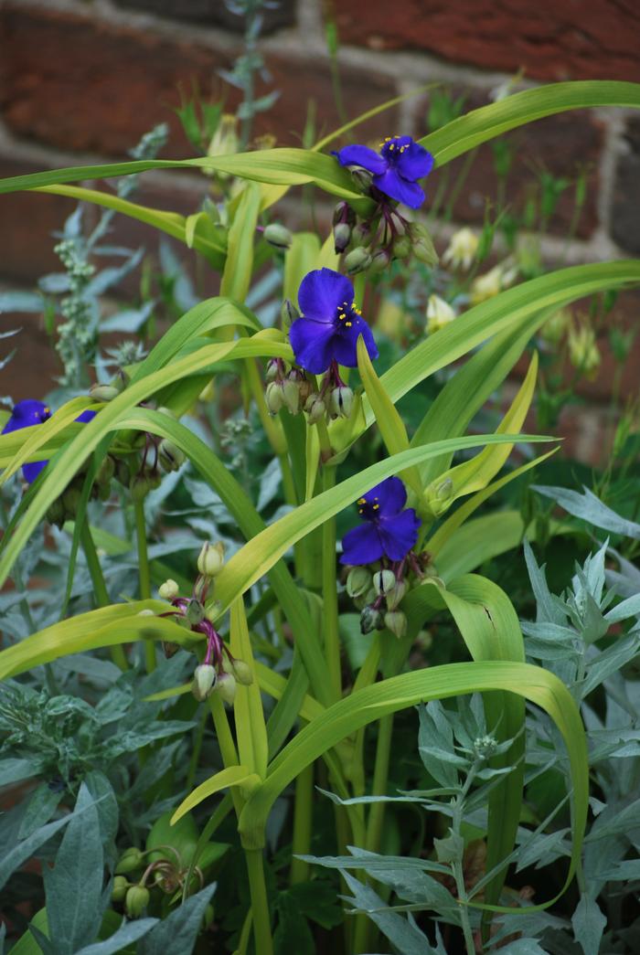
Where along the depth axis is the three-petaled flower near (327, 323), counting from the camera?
60.6 cm.
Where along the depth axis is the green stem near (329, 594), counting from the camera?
65.3 cm.
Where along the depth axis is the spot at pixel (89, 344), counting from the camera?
81.2 cm.
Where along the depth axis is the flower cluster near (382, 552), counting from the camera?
62.9 cm.
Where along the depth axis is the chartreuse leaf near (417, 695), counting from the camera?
56.9 cm.
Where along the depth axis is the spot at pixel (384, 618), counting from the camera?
62.9 cm.
